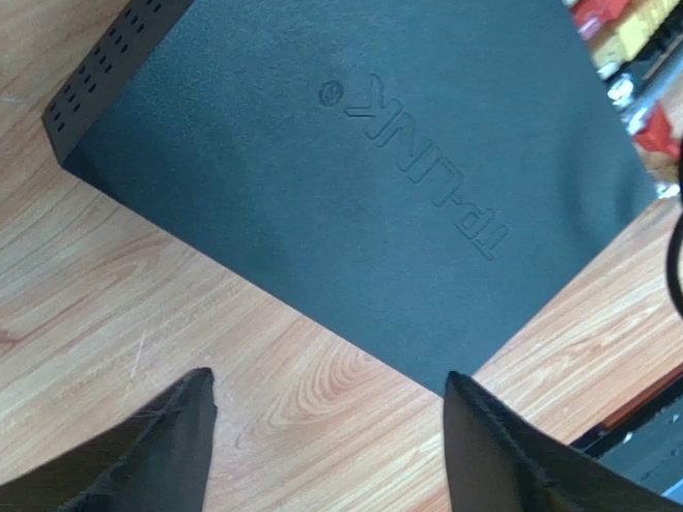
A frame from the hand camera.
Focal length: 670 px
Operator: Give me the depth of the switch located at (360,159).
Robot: The z-distance from the camera to the switch located at (360,159) is 15.9 centimeters.
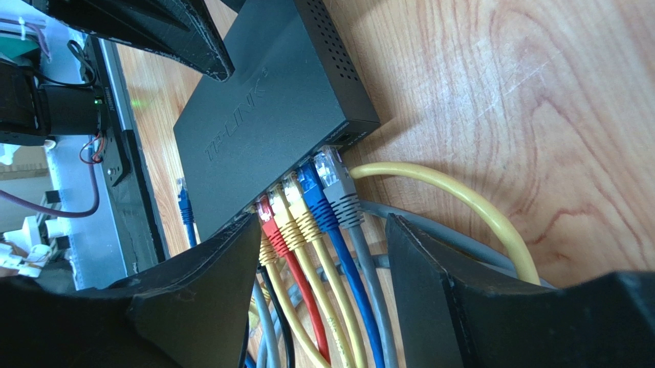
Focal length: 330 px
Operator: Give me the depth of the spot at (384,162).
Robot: The z-distance from the camera to the spot at (384,162) is 15.5 centimeters.
